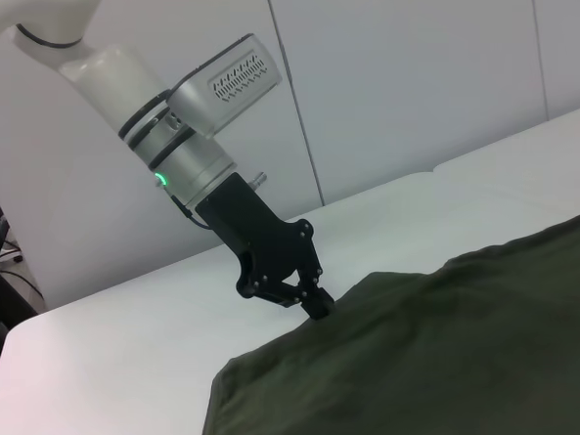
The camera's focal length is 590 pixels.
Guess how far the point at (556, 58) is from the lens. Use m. It's about 0.906m away.
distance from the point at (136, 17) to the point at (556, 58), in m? Close to 0.617m.
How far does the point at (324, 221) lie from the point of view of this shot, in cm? 79.0cm.
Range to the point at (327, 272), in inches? Roughly 25.3in from the viewpoint.
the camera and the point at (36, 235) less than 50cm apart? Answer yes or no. No
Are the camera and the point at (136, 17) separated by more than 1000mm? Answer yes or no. No
